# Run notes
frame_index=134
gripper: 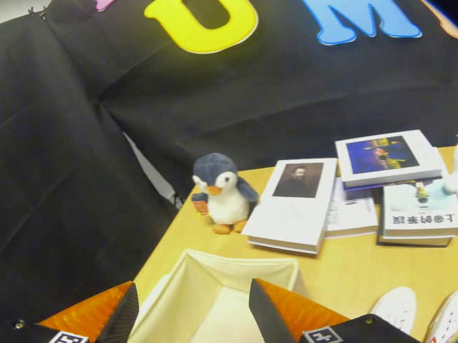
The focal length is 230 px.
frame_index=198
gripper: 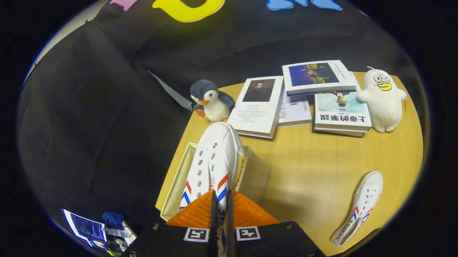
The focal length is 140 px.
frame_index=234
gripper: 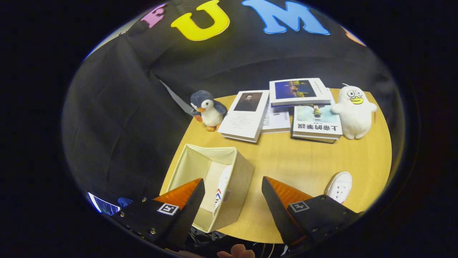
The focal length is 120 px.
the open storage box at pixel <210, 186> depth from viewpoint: 41.5 centimetres
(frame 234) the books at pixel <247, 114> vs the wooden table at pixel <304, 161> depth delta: 14.0 centimetres
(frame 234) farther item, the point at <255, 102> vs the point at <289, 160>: The point at <255, 102>
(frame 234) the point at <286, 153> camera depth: 37.7 centimetres
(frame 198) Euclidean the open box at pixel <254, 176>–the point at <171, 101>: 102.0 centimetres
